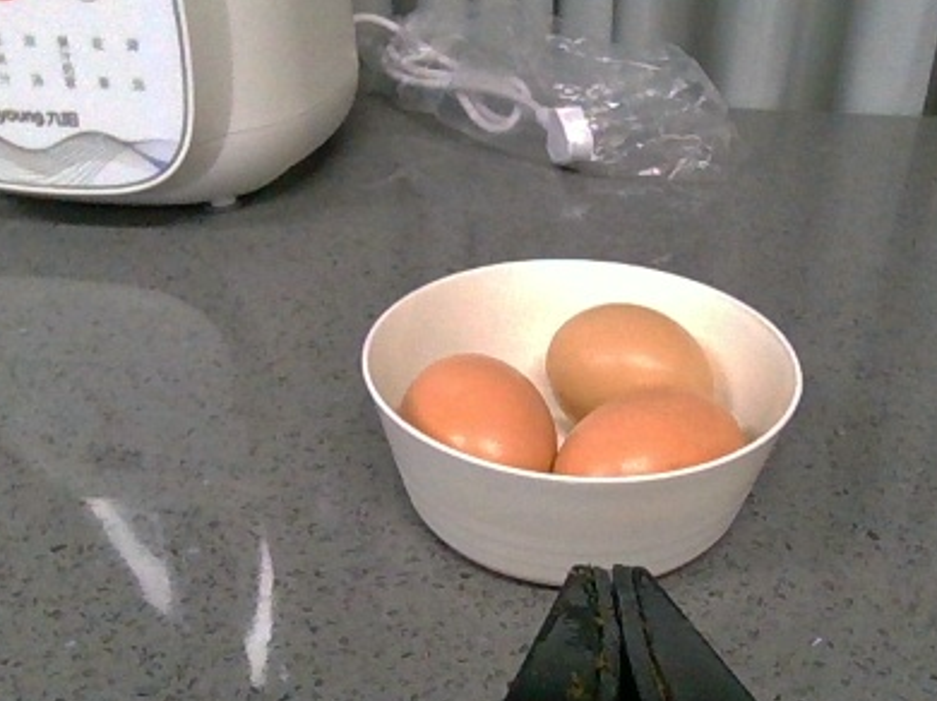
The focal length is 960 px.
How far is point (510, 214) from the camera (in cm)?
48.0
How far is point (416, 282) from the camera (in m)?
0.410
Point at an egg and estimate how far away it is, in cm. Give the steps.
Location: (476, 404)
Edge pixels: (417, 377), (555, 438)
Span in pixels = √((555 - 417)² + (438 - 377)²) = 151 px
Real span ≈ 4.2 cm
Distance from the camera = focal length · real span / span in pixels = 960 · 4.2 / 151 = 26.7 cm
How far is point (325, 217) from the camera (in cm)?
47.0
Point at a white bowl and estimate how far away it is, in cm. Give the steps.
Location: (524, 524)
Edge pixels: (389, 437), (798, 398)
Span in pixels = √((798 - 389)² + (437 - 398)²) = 411 px
Real span ≈ 10.6 cm
Distance from the camera = focal length · real span / span in pixels = 960 · 10.6 / 411 = 24.8 cm
